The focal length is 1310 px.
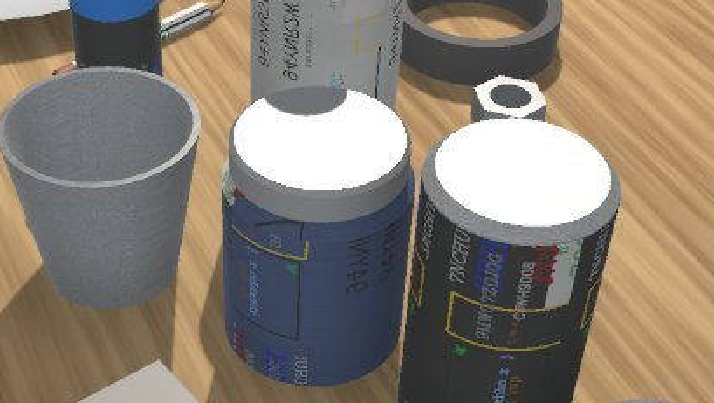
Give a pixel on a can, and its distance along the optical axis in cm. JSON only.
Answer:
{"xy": [503, 290], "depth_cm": 43.1}

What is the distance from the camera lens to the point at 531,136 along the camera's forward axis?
0.46 m

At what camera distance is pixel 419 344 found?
471 mm

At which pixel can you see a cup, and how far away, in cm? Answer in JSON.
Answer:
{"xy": [93, 143], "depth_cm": 57.0}

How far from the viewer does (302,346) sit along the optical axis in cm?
50.1

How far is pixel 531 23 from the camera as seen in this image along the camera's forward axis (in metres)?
0.74

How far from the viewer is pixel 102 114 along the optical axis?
564 millimetres

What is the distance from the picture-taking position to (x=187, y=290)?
0.56 metres

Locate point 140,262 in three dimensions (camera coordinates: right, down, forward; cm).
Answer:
(-8.9, 2.5, 53.5)

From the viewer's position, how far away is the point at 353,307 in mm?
493

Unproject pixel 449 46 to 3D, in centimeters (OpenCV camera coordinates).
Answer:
(4.7, -8.0, 68.1)

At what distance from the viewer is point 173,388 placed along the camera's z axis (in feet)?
1.58
